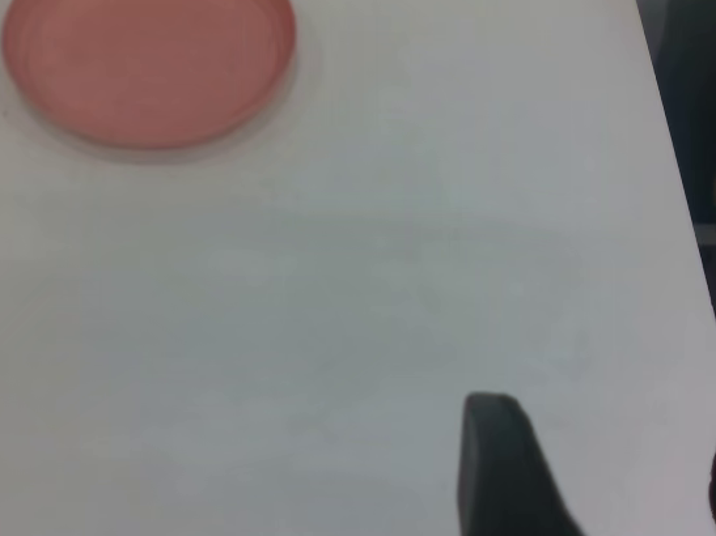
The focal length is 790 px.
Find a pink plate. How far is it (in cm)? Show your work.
Position in the image: (149, 38)
Edges: (1, 41), (295, 41)
Apparent span = 295 - 1 = 294 px
Physical span ≈ 20.4 cm
Distance = focal length · physical span / apparent span = 790 · 20.4 / 294 = 54.8 cm
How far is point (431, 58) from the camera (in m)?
0.588
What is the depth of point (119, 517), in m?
0.413
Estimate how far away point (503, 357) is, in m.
0.466
